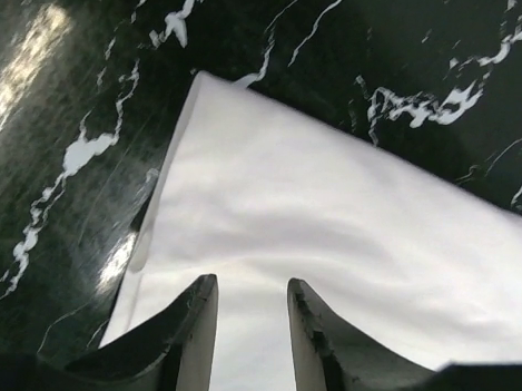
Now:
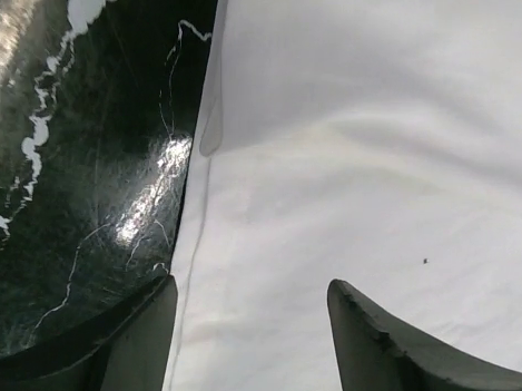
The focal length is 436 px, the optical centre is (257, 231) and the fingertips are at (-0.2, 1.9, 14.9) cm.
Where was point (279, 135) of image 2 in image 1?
[201, 262]
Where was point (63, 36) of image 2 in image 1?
[58, 176]
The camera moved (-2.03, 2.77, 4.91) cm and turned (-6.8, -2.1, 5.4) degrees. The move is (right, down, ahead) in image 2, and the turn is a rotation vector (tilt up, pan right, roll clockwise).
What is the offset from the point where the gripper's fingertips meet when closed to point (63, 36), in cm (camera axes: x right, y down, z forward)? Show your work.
Match in image 1: (58, 176)
Lens distortion: small
Corrected for the turn = (58, 176) rotated by (6.8, 2.1, -5.4) degrees = (67, 142)
Disparity in y = 142 − 36 = 106 px
Pixels from centre = 142 − 231 = -89 px
Depth = (focal length × move down − pixels from centre × move ahead) ÷ disparity = (436 × 2.77 − (-89) × 4.91) ÷ 106 = (1207.72 − (-436.99)) ÷ 106 = 1644.71 ÷ 106 = 15.5 cm
Right of the camera = (x − centre x) × depth ÷ focal length = (63 − 257) × 15.5 ÷ 436 = -6.9 cm
Down from the camera = (y − centre y) × depth ÷ focal length = (36 − 231) × 15.5 ÷ 436 = -6.9 cm
From the fingertips = (right, down, depth) − fingertips = (-6.9, -6.9, 15.5) − (-0.2, 1.9, 14.9) = (-6.7, -8.8, 0.6) cm
If I closed now, would that point be between the fingertips? no
